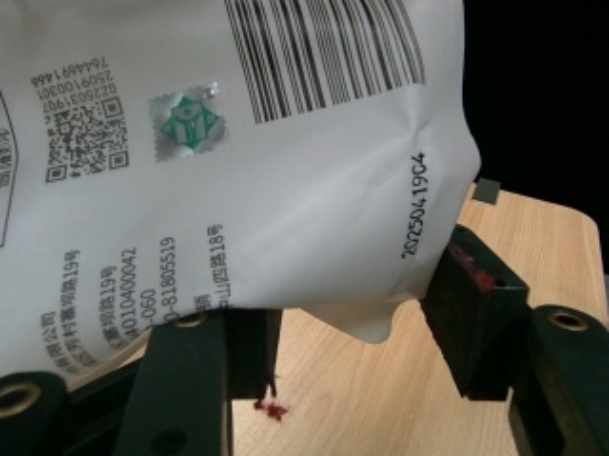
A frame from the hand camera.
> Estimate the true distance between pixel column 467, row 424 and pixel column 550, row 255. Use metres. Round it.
Around 0.17 metres, point to point.
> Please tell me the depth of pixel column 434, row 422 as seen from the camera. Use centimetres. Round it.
Looks like 19 centimetres.
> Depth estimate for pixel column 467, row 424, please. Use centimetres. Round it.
I'd say 19 centimetres.
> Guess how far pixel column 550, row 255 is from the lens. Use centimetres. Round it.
It's 30 centimetres away.
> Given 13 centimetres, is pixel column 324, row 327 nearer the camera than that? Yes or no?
no
